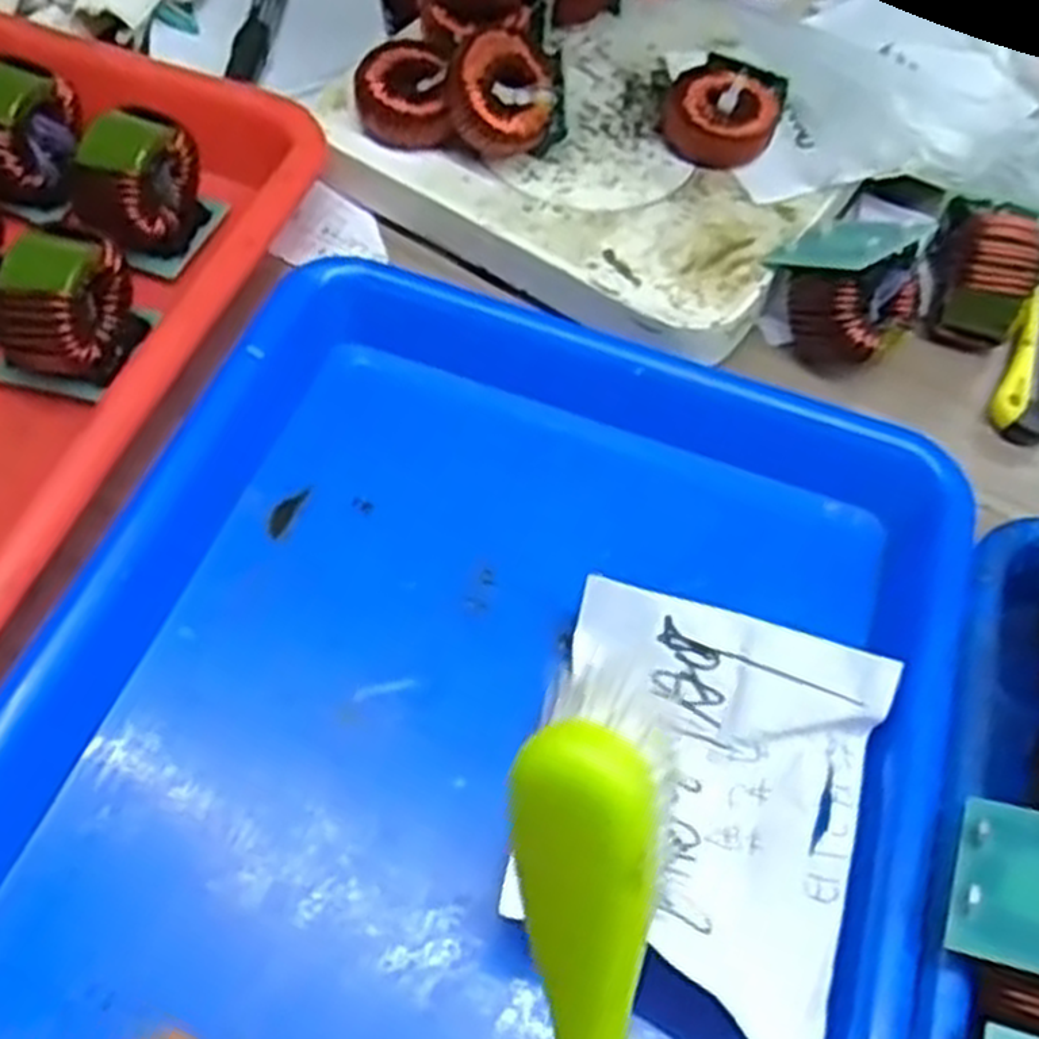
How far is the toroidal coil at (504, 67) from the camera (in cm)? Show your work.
Edges: (500, 28), (500, 158)
Real size ≈ 5.0 cm
Apparent size = 158 - 28 = 130 px
Focal length ≈ 1090 px
Distance from the camera = focal length · real size / apparent size = 1090 · 5.0 / 130 = 41.9 cm
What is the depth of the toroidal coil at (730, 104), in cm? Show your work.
Edges: (666, 94), (775, 130)
Real size ≈ 4.7 cm
Apparent size = √((775 - 666)² + (130 - 94)²) = 115 px
Distance from the camera = focal length · real size / apparent size = 1090 · 4.7 / 115 = 44.5 cm
